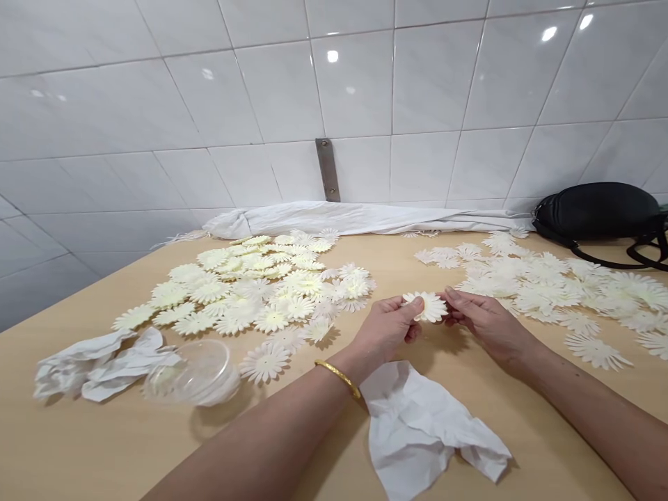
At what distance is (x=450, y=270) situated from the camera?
410mm

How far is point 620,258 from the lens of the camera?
1.269ft

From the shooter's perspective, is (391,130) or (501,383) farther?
(391,130)

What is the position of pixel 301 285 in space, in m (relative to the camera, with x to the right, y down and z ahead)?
(-0.055, 0.082, 0.393)

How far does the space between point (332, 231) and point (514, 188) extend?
0.490m

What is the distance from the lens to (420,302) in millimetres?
260

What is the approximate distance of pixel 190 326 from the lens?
1.130 ft

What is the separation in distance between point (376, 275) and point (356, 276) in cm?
4.3

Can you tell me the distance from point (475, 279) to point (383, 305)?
227 mm

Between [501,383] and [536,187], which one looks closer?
[501,383]

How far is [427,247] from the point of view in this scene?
503 mm

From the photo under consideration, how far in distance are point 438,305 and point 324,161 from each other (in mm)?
491

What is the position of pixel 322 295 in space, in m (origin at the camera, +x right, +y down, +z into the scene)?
(-0.019, 0.101, 0.375)

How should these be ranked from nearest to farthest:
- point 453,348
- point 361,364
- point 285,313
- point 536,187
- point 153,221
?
point 361,364
point 453,348
point 285,313
point 536,187
point 153,221

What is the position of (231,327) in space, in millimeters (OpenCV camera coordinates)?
(-149, 150, 338)

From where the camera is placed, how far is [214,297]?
0.386m

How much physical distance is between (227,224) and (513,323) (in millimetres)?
652

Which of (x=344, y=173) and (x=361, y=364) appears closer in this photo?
(x=361, y=364)

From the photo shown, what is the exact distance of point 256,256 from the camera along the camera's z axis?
19.93 inches

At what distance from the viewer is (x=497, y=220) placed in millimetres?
530

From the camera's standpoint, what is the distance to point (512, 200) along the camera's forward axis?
0.531 metres

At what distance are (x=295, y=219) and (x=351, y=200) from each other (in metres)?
0.165

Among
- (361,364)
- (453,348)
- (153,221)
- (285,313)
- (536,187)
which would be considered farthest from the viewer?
(153,221)
